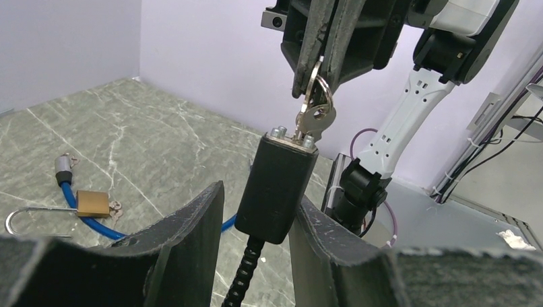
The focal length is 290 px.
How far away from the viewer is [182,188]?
586 millimetres

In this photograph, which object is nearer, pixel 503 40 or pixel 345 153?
pixel 503 40

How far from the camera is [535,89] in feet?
1.854

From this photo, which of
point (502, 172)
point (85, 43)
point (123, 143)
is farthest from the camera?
point (502, 172)

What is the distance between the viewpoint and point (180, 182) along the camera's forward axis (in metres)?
0.599

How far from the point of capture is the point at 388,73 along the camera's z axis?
74.2cm

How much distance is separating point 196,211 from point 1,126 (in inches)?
28.35

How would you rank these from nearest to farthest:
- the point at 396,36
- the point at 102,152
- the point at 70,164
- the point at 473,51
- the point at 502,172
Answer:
the point at 396,36, the point at 473,51, the point at 70,164, the point at 102,152, the point at 502,172

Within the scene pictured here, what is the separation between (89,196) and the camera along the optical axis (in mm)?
475

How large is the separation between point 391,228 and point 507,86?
1.413ft

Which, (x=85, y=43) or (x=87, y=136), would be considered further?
(x=85, y=43)

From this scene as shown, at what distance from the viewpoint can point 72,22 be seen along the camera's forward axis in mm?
681

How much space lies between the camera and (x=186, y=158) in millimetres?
670

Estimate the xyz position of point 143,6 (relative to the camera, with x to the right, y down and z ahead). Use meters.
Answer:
(-0.383, -0.439, 0.862)

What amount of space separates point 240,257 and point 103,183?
11.48 inches

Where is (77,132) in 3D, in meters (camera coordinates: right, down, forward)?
(-0.430, -0.047, 0.637)

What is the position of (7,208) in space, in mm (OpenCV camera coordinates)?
(-411, 85, 442)

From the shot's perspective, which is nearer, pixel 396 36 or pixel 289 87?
pixel 396 36

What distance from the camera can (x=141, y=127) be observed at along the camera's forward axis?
0.722 metres

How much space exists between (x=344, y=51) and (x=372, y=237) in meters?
0.589

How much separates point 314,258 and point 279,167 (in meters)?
0.035

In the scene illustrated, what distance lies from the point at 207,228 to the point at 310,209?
3.9 centimetres

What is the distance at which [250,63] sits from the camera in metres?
0.841
